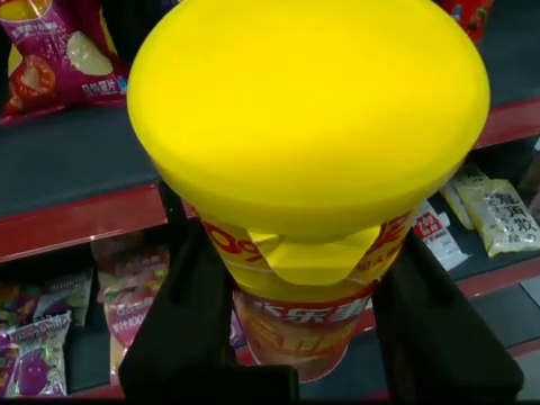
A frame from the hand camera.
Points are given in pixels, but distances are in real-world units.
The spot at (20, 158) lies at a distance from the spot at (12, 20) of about 14.6 cm.
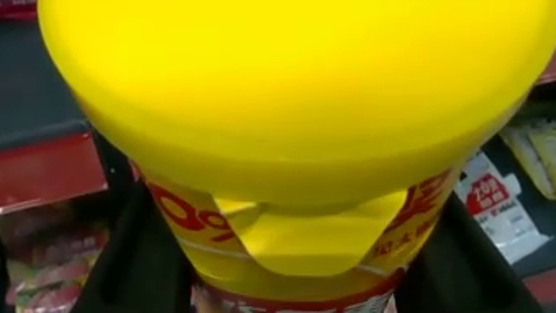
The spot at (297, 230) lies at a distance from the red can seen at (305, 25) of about 2.3 cm.
